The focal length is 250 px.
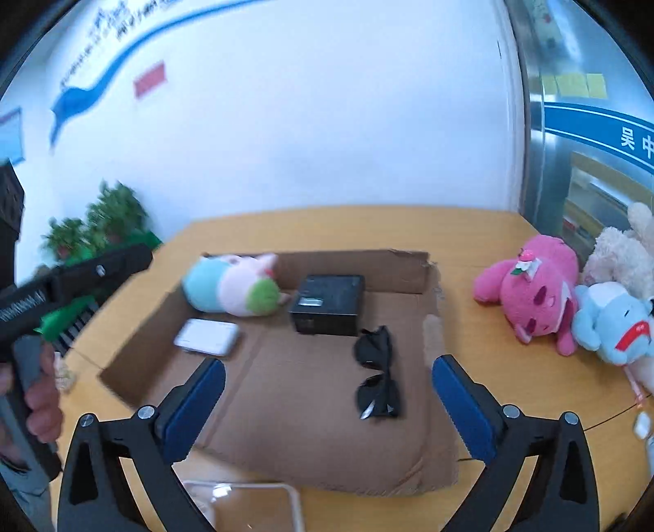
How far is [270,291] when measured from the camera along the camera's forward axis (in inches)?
15.90

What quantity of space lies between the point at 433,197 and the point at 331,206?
372mm

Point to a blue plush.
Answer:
[612, 323]

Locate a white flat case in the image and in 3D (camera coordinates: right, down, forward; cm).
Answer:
(207, 337), at (-20.4, 9.0, 38.7)

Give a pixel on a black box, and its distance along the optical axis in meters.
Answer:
(328, 303), 0.393 meters

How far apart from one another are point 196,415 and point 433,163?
877mm

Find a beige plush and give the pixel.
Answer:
(621, 250)

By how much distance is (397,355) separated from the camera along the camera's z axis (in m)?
0.351

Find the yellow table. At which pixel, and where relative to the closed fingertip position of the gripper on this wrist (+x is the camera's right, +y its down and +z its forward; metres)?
(347, 225), offset (0.059, -0.211, 0.608)

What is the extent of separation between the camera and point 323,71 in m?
0.583

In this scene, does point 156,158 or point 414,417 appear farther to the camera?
point 156,158

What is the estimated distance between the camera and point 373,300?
451mm

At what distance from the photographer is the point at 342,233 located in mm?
696

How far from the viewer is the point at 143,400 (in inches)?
11.82

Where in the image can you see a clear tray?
(245, 508)

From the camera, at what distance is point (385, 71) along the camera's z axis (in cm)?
55.2

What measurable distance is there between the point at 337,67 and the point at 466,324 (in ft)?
2.617

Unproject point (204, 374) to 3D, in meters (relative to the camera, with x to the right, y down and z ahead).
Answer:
(-0.049, 0.036, 0.088)

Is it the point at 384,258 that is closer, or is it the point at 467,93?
the point at 384,258

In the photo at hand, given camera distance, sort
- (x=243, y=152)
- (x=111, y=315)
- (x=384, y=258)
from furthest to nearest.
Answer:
(x=243, y=152)
(x=111, y=315)
(x=384, y=258)

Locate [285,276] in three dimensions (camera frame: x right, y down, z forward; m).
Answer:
(-0.080, -0.014, 0.482)

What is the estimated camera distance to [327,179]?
2.688 ft

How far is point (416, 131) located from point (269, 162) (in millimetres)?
515
